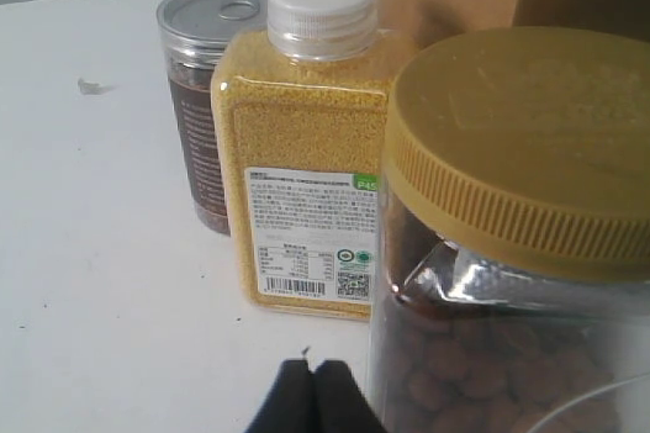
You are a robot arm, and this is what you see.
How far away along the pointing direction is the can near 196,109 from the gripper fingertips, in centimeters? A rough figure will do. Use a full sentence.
Projected onto the approach axis, the distance from the fingertips to the can near 196,109 comes to 20 cm.
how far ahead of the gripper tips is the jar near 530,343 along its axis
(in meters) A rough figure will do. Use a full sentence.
For the fingertips to be even with the jar near 530,343, the arm must advance 0.03 m.
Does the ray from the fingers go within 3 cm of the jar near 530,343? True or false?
false
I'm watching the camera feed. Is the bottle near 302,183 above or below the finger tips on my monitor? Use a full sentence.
The bottle near 302,183 appears above the finger tips in the image.
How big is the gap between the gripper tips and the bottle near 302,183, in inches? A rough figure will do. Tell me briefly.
The bottle near 302,183 lies roughly 5 in from the fingertips.
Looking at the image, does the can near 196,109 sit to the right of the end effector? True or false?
false
